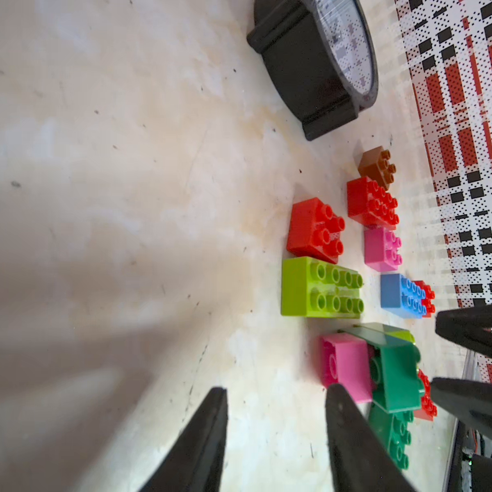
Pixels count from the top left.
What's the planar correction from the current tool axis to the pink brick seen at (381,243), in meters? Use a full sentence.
In the end effector's frame, pointing the fingers straight at the pink brick seen at (381,243) calls for a shift of 0.098 meters to the right and 0.026 meters down.
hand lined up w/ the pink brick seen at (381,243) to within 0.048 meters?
nope
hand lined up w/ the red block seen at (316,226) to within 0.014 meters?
nope
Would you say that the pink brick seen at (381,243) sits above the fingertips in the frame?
Yep.
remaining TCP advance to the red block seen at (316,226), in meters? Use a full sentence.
Looking down the gripper's axis, the fingertips are behind the red block seen at (316,226) by 0.094 meters.
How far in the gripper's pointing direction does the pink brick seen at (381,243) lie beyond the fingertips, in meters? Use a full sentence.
Along the gripper's pointing direction, the pink brick seen at (381,243) lies ahead of the fingertips by 0.163 meters.
